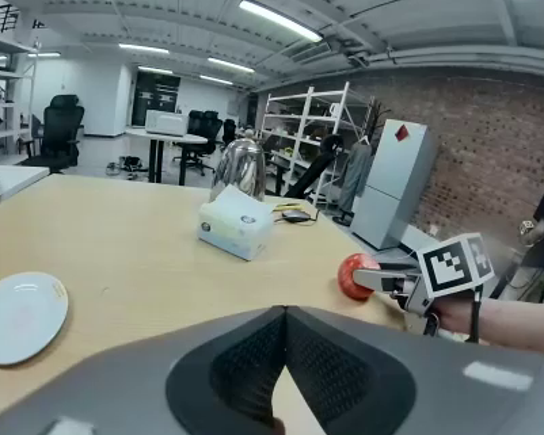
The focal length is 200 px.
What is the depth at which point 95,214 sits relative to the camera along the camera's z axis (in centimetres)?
39.7

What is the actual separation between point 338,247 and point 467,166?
2403 mm

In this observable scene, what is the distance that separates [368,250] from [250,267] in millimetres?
2213

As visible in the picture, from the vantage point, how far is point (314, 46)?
2830mm

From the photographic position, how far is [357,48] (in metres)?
2.478

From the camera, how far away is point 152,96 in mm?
5090

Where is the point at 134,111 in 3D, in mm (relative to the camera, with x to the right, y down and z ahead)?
(-4180, -3155, 5143)

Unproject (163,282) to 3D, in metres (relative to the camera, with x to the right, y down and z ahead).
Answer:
(-0.168, 0.101, 0.292)

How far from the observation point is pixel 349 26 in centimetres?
199.8

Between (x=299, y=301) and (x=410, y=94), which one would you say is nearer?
(x=299, y=301)

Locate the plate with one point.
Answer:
(18, 316)

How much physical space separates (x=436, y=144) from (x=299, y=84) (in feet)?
12.369

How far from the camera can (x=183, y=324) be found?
0.780 feet

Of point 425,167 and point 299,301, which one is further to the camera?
point 425,167

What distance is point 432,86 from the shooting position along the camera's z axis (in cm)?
192.0

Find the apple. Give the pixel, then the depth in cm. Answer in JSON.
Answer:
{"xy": [350, 281], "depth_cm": 33.3}

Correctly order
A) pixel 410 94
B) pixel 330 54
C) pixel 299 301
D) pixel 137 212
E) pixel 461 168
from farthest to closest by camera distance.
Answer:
pixel 330 54 → pixel 410 94 → pixel 461 168 → pixel 137 212 → pixel 299 301

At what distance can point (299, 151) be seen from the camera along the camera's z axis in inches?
160.82

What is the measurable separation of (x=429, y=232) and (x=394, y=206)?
27.56 inches
